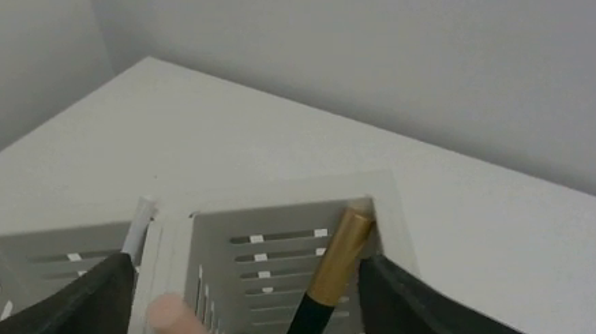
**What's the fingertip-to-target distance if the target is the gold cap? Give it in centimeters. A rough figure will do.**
8 cm

